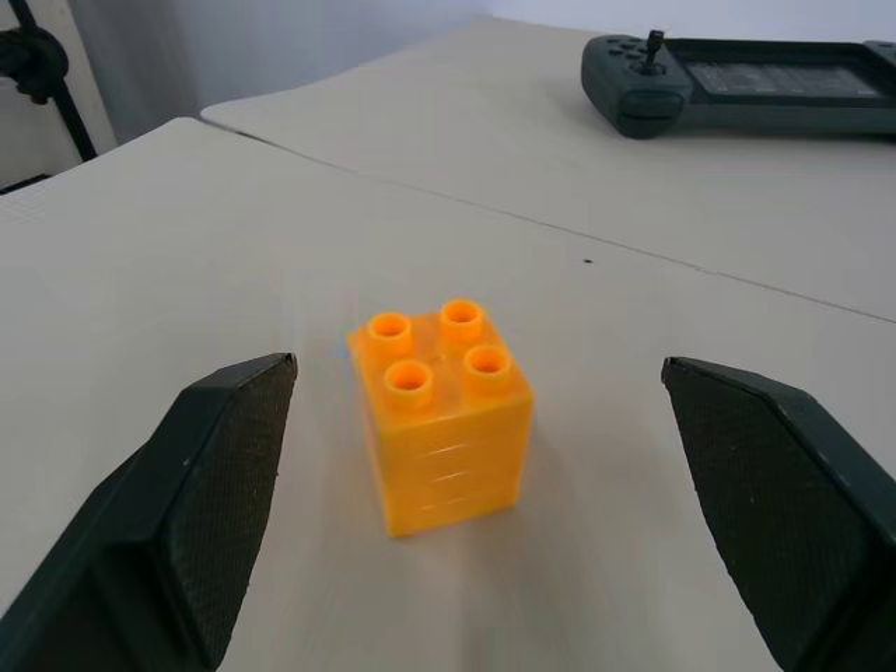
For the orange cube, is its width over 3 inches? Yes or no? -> No.
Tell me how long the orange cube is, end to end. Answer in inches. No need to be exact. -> 2 inches.
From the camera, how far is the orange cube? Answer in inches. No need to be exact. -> 4 inches.
